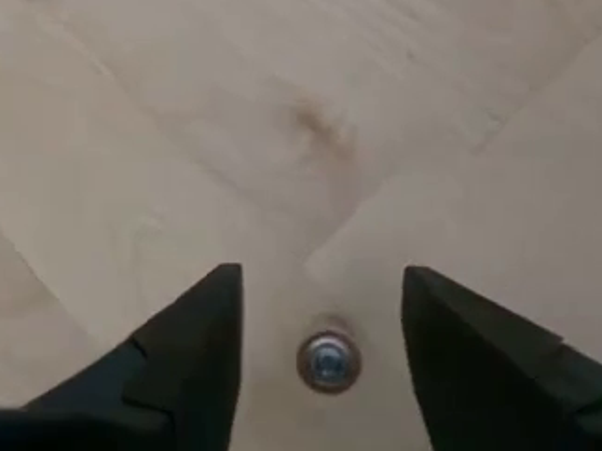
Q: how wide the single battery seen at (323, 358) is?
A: 14 mm.
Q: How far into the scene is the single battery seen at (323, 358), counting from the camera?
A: 132 mm.
